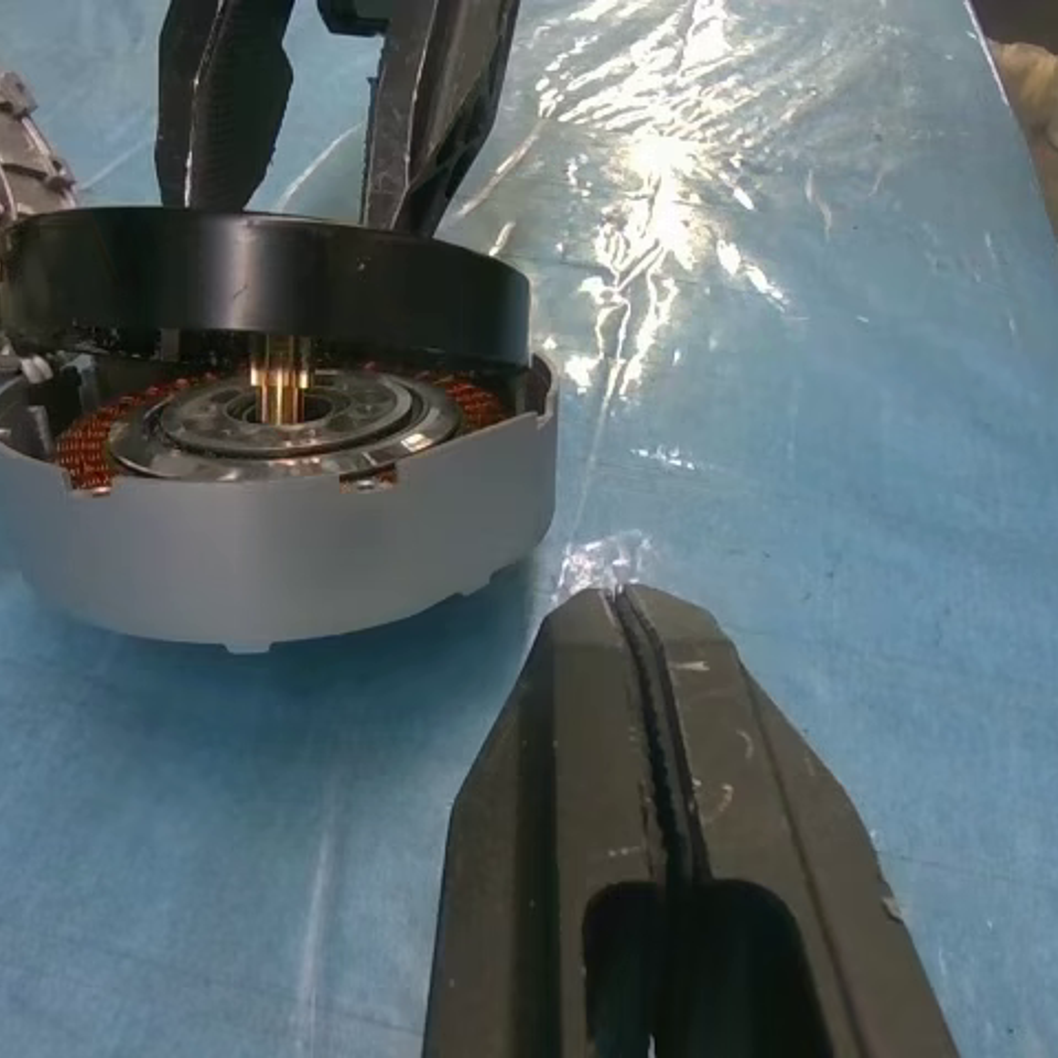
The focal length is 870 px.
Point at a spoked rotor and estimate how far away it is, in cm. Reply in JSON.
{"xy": [263, 276], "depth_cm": 9.7}
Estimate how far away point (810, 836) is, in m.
0.063
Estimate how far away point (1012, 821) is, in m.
0.142
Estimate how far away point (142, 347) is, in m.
0.128
